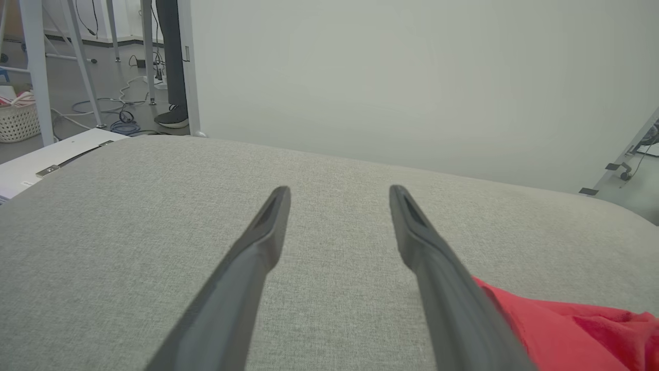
Between the point at (330, 197) and the point at (210, 211), which is further from where the shot was taken?
[A] the point at (330, 197)
[B] the point at (210, 211)
[A] the point at (330, 197)
Between the point at (120, 98) and the point at (103, 171), which is further from where the shot was taken?
[A] the point at (120, 98)
[B] the point at (103, 171)
[A] the point at (120, 98)
Between the point at (305, 70) and the point at (295, 341), which is further from where the shot was taken?
[A] the point at (295, 341)
[B] the point at (305, 70)
[B] the point at (305, 70)
